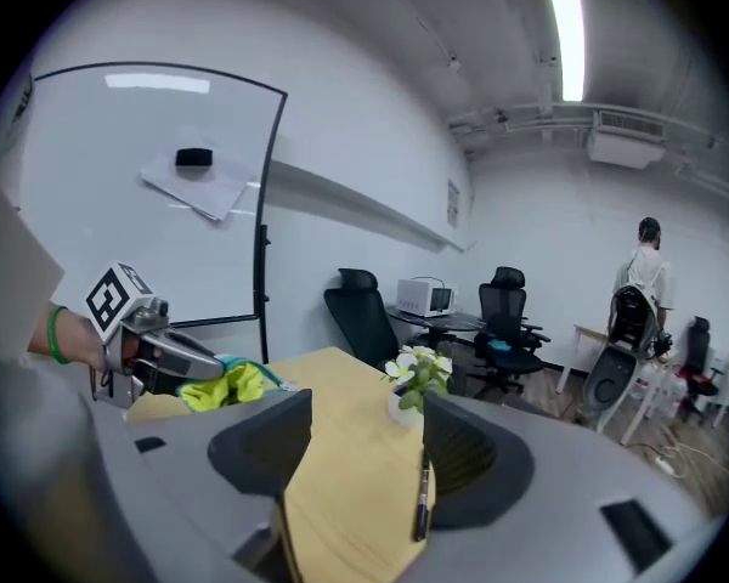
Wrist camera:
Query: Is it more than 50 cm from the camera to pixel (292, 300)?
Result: yes
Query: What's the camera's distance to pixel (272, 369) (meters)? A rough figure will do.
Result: approx. 0.46 m
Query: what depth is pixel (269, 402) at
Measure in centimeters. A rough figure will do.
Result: approx. 8 cm
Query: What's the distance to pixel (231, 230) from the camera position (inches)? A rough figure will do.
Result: approx. 20 in
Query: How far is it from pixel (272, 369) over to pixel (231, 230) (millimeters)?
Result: approx. 445 mm
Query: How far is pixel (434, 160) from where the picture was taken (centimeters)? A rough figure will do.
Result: approx. 161 cm
